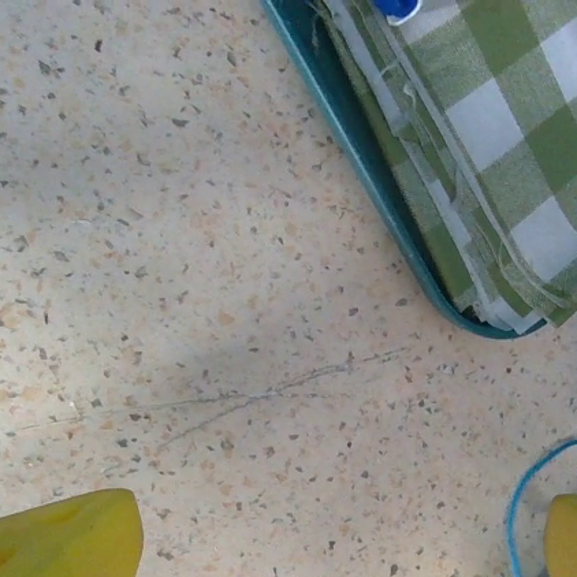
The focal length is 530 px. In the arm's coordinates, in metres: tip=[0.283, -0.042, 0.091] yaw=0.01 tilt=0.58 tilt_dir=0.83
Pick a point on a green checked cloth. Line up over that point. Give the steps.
Green checked cloth: pixel (547, 129)
Going straight down, the gripper lands at: (236, 423)
Offset right in the picture ≈ 0.114 m
Offset up in the picture ≈ 0.101 m
Picture right, in the arm's axes = (cos(yaw), sin(yaw)) = (cos(0.01), sin(0.01)) = (1.000, 0.010)
Picture up, in the arm's axes = (-sin(yaw), cos(yaw)) = (-0.010, 1.000)
Move = offset right × picture right + offset up × picture up = 0.114 × (1.000, 0.010) + 0.101 × (-0.010, 1.000) = (0.113, 0.102) m
Target = tip + move = (0.283, -0.042) + (0.113, 0.102) = (0.396, 0.060) m
Length of the move = √(0.113² + 0.102²) = 0.152 m
Lined up before moving (within 0.02 m)? 0.152 ≥ 0.02, so no
